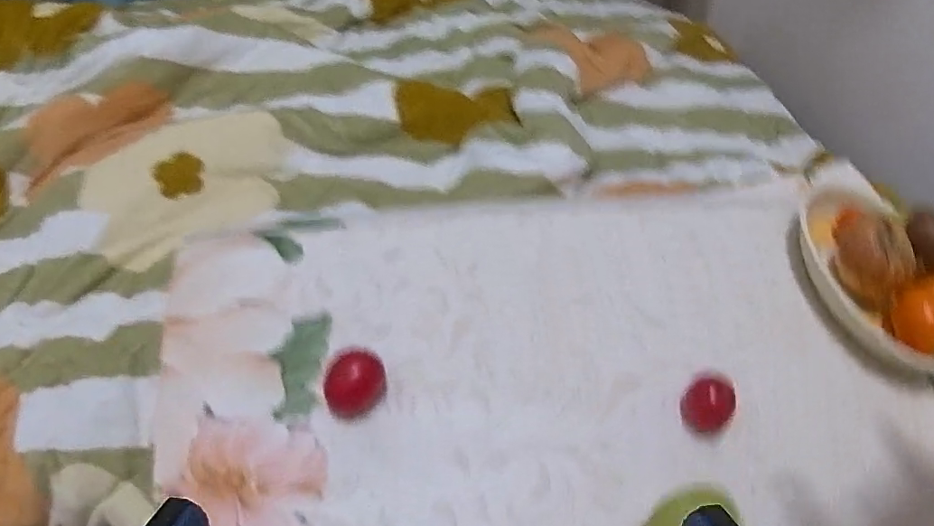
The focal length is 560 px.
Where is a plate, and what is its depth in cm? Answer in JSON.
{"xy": [824, 202], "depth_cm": 40.4}
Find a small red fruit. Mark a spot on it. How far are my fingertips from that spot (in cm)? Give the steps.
Where the fingertips would meet: at (446, 491), depth ≈ 13.1 cm
Small red fruit: at (358, 374), depth ≈ 28.0 cm
Forward = object depth - fingertip depth = 28.0 - 13.1 = 14.9 cm
Right of the fingertips ≈ -4.5 cm
Down from the fingertips ≈ -2.0 cm
Distance = sqrt(forward^2 + right^2 + down^2) = sqrt(14.9^2 + (-4.5)^2 + (-2.0)^2) = 15.7 cm
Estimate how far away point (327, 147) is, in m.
0.689
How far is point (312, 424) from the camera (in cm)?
28.7
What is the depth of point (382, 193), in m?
0.649
